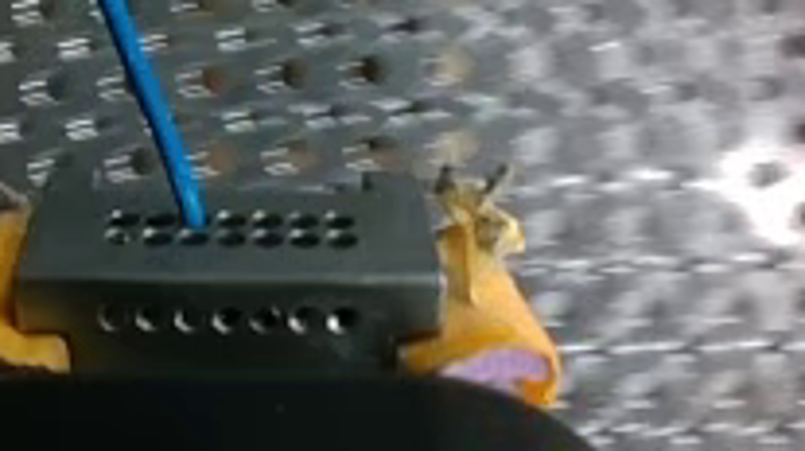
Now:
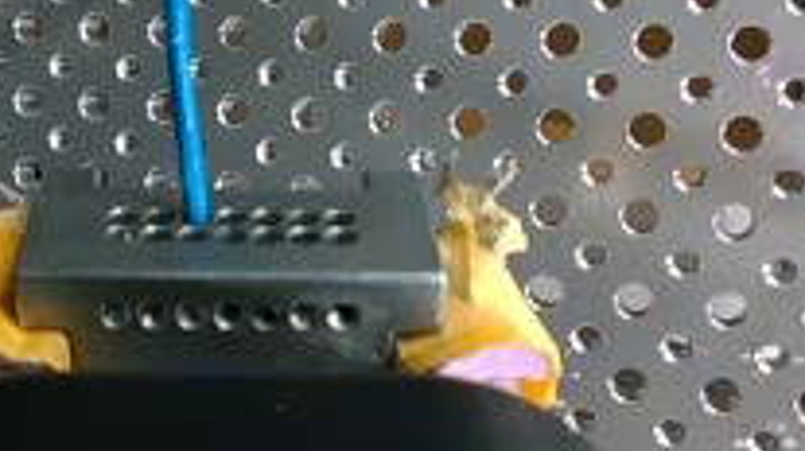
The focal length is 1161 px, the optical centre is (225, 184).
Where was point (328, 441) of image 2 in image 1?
on the gripper
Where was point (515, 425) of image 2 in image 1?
on the gripper
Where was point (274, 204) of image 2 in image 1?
on the gripper
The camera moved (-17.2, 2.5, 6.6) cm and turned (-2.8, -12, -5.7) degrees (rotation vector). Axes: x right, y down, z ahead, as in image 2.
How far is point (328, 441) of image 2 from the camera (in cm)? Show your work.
Same point in image 1: it moves with the camera, so can't triangulate
Depth by eye ≈ 8.2 cm
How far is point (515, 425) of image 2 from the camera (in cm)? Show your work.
Same point in image 1: it moves with the camera, so can't triangulate
Depth by eye ≈ 8.5 cm
